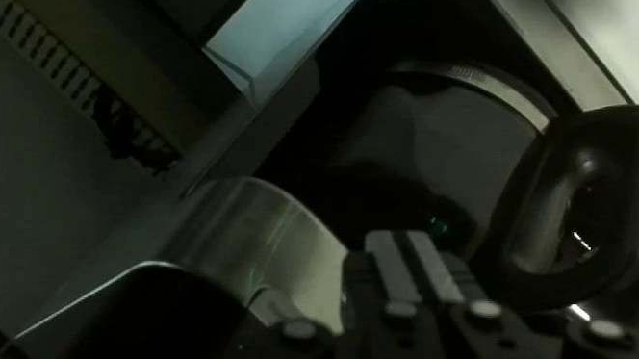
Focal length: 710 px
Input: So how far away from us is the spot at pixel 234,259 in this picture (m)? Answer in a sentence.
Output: The estimated depth of the spot at pixel 234,259 from the camera is 0.221m.
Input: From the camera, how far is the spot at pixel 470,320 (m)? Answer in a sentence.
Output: From the lens, the spot at pixel 470,320 is about 0.130m away.
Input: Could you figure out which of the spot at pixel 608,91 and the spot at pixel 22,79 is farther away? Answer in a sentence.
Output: For the spot at pixel 608,91 versus the spot at pixel 22,79, the deeper object is the spot at pixel 22,79.
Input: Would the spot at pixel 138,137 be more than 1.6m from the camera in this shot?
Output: no
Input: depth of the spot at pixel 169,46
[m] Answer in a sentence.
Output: Along the camera's viewing axis, the spot at pixel 169,46 is 0.614m out.
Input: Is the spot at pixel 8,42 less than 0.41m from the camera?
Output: no
